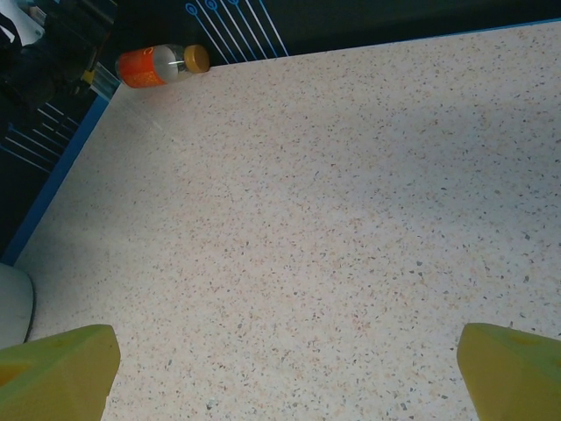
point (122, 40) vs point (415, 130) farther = point (122, 40)
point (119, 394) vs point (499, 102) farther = point (119, 394)
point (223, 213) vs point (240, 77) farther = point (240, 77)
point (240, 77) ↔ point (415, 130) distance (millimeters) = 275
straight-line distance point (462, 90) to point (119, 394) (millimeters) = 457
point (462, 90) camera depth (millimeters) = 326
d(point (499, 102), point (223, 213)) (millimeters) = 295
